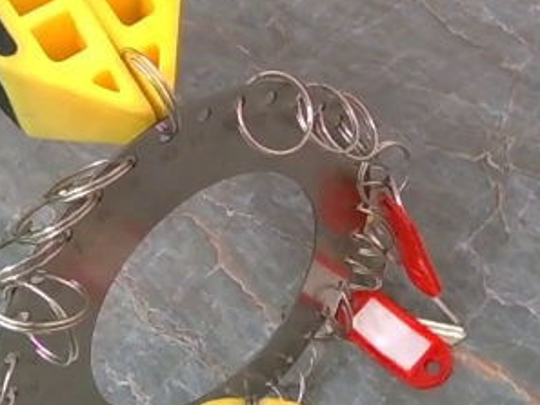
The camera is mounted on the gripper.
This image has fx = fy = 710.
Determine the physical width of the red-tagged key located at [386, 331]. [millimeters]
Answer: 20 mm
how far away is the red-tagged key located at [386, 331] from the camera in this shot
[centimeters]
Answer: 25.4 cm
